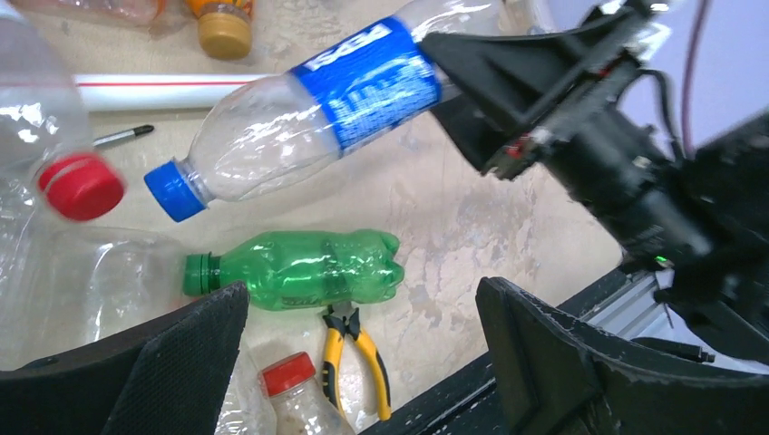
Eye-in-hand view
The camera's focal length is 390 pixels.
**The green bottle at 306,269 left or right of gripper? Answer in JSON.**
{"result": "left"}

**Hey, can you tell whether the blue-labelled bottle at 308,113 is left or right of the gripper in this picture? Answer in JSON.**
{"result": "left"}

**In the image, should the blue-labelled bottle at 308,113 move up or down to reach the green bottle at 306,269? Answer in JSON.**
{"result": "down"}

